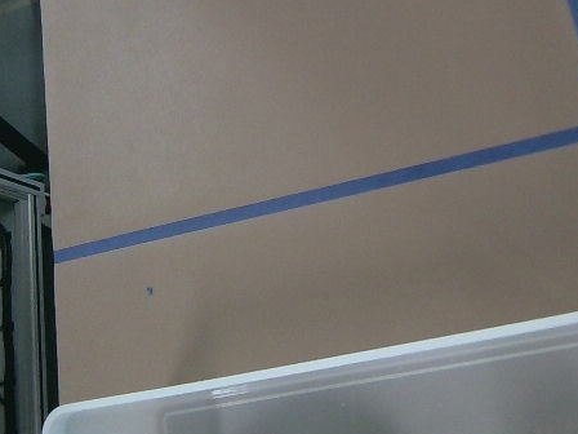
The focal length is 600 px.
<question>Work out how far the spot at x=296, y=314 is from the camera's viewpoint.</question>
<answer>0.397 m</answer>
<question>From where this photo was taken, how far away is the spot at x=81, y=251?</question>
<answer>0.452 m</answer>
<question>Give a pixel on the box, and its distance along the optical axis in meters. Not visible? Then just say "null".</question>
<answer>x=457, y=417, 0.357 m</answer>
